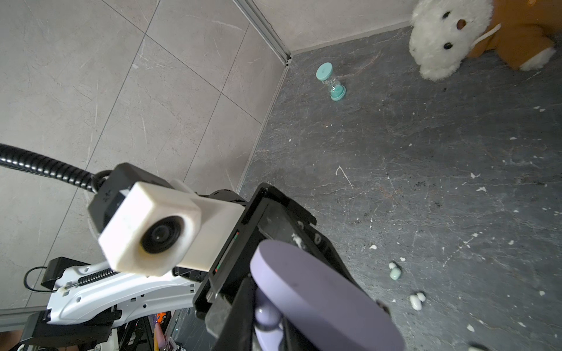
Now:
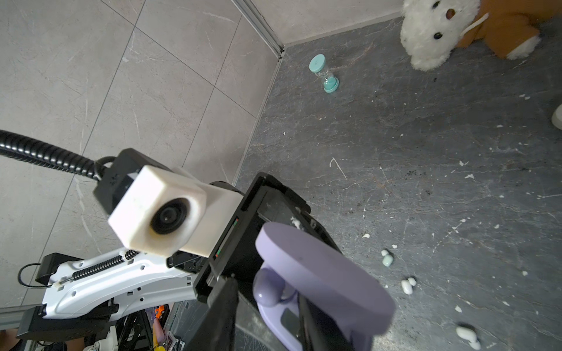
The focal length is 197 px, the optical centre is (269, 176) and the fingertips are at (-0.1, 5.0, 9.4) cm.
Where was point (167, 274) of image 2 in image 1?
[172, 282]
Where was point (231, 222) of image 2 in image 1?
[232, 236]
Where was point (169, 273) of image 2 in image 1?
[173, 282]
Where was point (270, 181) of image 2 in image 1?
[271, 192]
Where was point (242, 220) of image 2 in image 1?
[242, 234]
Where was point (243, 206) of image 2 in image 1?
[244, 219]
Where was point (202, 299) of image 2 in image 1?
[200, 315]
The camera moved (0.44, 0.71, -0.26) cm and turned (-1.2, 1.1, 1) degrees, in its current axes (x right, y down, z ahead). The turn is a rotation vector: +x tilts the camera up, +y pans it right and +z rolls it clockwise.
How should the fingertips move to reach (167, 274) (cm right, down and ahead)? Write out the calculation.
In image 1: (172, 282)
Lens distortion: small
Corrected for the turn = (172, 282) rotated by (1.2, -1.1, -1) degrees = (170, 279)
Shift in y = 279 − 274 = 5 px, too small to triangulate
Estimated depth ≈ 28.8 cm
Right of the camera ≈ -14.8 cm
Down from the camera ≈ 13.4 cm
From the fingertips = (right, down, depth) − fingertips = (-14.8, 13.4, 28.8) − (-0.1, 5.0, 9.4) = (-14.7, 8.4, 19.4) cm
Would the fingertips close on that exact spot? no
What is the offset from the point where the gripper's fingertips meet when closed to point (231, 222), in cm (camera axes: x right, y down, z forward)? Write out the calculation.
In image 1: (232, 236)
Lens distortion: small, but non-square pixels can throw off triangulation
Estimated depth ≈ 15.6 cm
Right of the camera ≈ -2.9 cm
Down from the camera ≈ 3.5 cm
From the fingertips = (right, down, depth) − fingertips = (-2.9, 3.5, 15.6) − (-0.1, 5.0, 9.4) = (-2.8, -1.5, 6.2) cm
Would the fingertips close on that exact spot? no
